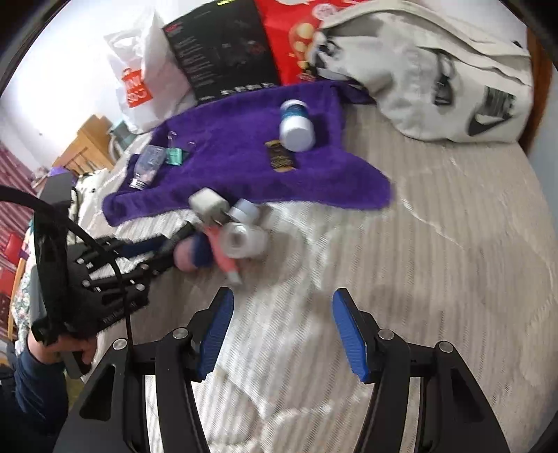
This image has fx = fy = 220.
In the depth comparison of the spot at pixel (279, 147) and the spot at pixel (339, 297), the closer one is the spot at pixel (339, 297).
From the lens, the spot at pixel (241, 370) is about 5.7 inches away.
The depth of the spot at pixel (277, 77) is 12.8 inches.
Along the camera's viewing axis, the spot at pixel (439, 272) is 5.6 inches out.
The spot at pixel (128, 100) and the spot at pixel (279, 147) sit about 17.1 inches from each other.
